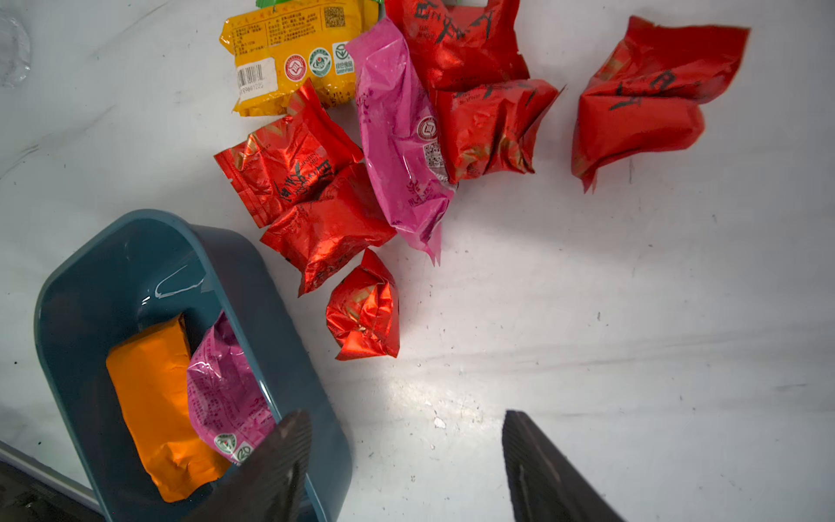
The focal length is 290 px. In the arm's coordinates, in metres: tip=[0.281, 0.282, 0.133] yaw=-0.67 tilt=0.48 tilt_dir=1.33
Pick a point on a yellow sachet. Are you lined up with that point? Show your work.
Yellow sachet: pixel (285, 42)
Spot straight below the gripper: (445, 333)
Offset right in the image ≈ -0.102 m
Offset up in the image ≈ 0.178 m
Image right, in the arm's axes = (cos(yaw), sin(yaw)) = (cos(-0.67), sin(-0.67)) = (0.784, -0.621)
Image up, in the arm's axes = (-sin(yaw), cos(yaw)) = (0.621, 0.784)
Move = offset right · image right + offset up · image up = -0.102 · (0.784, -0.621) + 0.178 · (0.621, 0.784) = (0.031, 0.203) m
Target = tip + move = (0.281, 0.282) + (0.031, 0.203) = (0.312, 0.485) m
Length of the move = √(0.031² + 0.203²) = 0.205 m
Lined up (within 0.02 m)? 0.205 ≥ 0.02, so no
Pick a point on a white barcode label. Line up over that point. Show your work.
White barcode label: pixel (256, 75)
Spot straight below the gripper: (445, 333)
Offset right in the image ≈ -0.123 m
Offset up in the image ≈ 0.162 m
Image right, in the arm's axes = (cos(yaw), sin(yaw)) = (cos(-0.67), sin(-0.67)) = (0.784, -0.621)
Image up, in the arm's axes = (-sin(yaw), cos(yaw)) = (0.621, 0.784)
Move = offset right · image right + offset up · image up = -0.123 · (0.784, -0.621) + 0.162 · (0.621, 0.784) = (0.004, 0.203) m
Target = tip + move = (0.281, 0.282) + (0.004, 0.203) = (0.285, 0.485) m
Length of the move = √(0.004² + 0.203²) = 0.203 m
Lined up to begin with (within 0.02 m)? 0.203 ≥ 0.02, so no
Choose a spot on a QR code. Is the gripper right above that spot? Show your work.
QR code: pixel (332, 20)
Spot straight below the gripper: (445, 333)
Offset right in the image ≈ -0.069 m
Offset up in the image ≈ 0.187 m
Image right, in the arm's axes = (cos(yaw), sin(yaw)) = (cos(-0.67), sin(-0.67)) = (0.784, -0.621)
Image up, in the arm's axes = (-sin(yaw), cos(yaw)) = (0.621, 0.784)
Move = offset right · image right + offset up · image up = -0.069 · (0.784, -0.621) + 0.187 · (0.621, 0.784) = (0.062, 0.189) m
Target = tip + move = (0.281, 0.282) + (0.062, 0.189) = (0.343, 0.471) m
Length of the move = √(0.062² + 0.189²) = 0.199 m
Lined up (within 0.02 m)? 0.199 ≥ 0.02, so no
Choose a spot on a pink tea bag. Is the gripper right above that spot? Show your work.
Pink tea bag: pixel (398, 124)
Spot straight below the gripper: (445, 333)
Offset right in the image ≈ -0.023 m
Offset up in the image ≈ 0.119 m
Image right, in the arm's axes = (cos(yaw), sin(yaw)) = (cos(-0.67), sin(-0.67)) = (0.784, -0.621)
Image up, in the arm's axes = (-sin(yaw), cos(yaw)) = (0.621, 0.784)
Move = offset right · image right + offset up · image up = -0.023 · (0.784, -0.621) + 0.119 · (0.621, 0.784) = (0.056, 0.108) m
Target = tip + move = (0.281, 0.282) + (0.056, 0.108) = (0.337, 0.390) m
Length of the move = √(0.056² + 0.108²) = 0.122 m
Lined up (within 0.02 m)? 0.122 ≥ 0.02, so no
